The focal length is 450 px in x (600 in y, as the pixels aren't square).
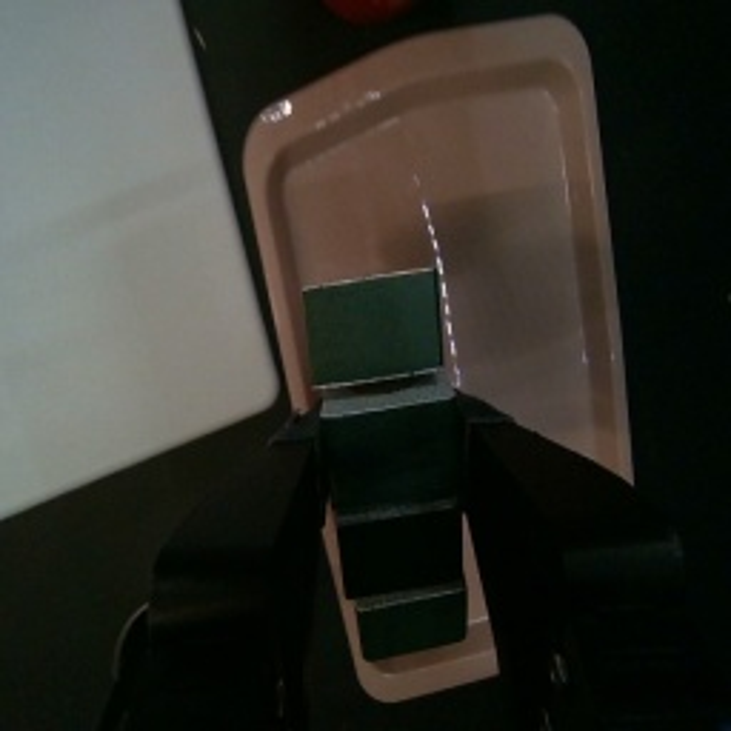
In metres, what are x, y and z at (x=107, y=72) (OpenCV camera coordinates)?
(-0.105, -0.088, 0.177)

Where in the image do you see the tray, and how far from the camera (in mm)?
[535, 201], 203 mm

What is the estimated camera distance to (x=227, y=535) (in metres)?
0.077

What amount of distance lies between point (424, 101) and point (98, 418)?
176mm

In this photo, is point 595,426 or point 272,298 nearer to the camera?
point 272,298

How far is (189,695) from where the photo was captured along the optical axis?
66 mm

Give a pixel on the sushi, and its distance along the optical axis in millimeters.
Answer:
(381, 335), 117 millimeters

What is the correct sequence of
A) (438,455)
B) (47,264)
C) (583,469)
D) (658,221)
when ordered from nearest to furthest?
(583,469), (438,455), (47,264), (658,221)

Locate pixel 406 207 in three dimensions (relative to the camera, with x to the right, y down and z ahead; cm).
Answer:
(1.7, -5.3, 19.7)

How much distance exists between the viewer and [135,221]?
186 mm

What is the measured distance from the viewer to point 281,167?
18.6 cm

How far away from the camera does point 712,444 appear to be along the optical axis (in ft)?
0.762

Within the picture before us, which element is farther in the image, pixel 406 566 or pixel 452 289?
pixel 452 289

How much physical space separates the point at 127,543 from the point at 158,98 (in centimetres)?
14.9

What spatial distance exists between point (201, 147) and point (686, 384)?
247 mm

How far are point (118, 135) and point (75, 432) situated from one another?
9.8 centimetres

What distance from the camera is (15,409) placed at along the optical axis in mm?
192

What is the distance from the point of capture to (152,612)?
7.0 centimetres

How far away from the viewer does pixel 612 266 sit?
8.01 inches
